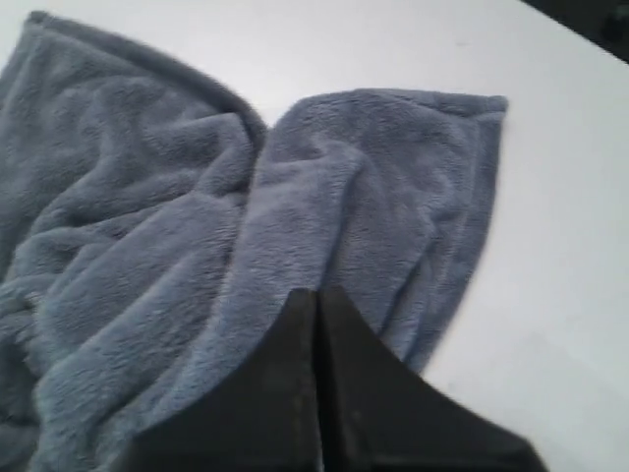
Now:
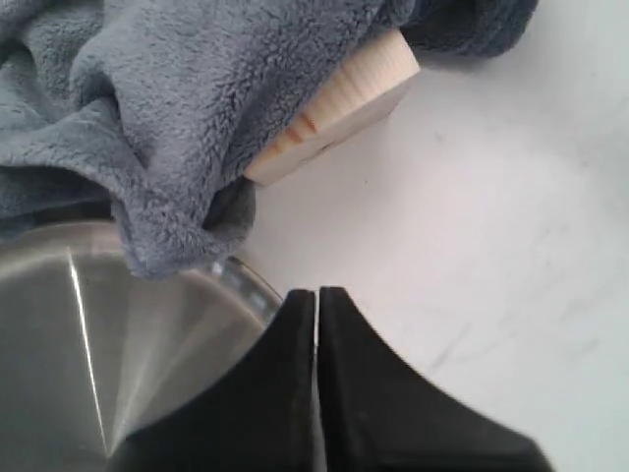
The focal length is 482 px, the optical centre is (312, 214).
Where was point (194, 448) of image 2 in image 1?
on the gripper
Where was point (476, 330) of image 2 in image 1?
out of view
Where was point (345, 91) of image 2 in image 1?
hidden
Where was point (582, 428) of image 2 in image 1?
out of view
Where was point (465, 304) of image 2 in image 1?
out of view
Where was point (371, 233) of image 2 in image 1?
out of view
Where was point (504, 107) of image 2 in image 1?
hidden
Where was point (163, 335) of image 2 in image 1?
out of view
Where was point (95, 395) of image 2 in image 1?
out of view
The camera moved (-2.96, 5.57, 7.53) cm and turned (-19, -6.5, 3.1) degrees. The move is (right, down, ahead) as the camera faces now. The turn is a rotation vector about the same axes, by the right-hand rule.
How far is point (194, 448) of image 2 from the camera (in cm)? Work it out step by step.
Same point in image 1: it moves with the camera, so can't triangulate
Estimated depth ≈ 5.2 cm
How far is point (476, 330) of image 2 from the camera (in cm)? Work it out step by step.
Same point in image 1: out of view, so can't triangulate
Estimated depth ≈ 25.8 cm
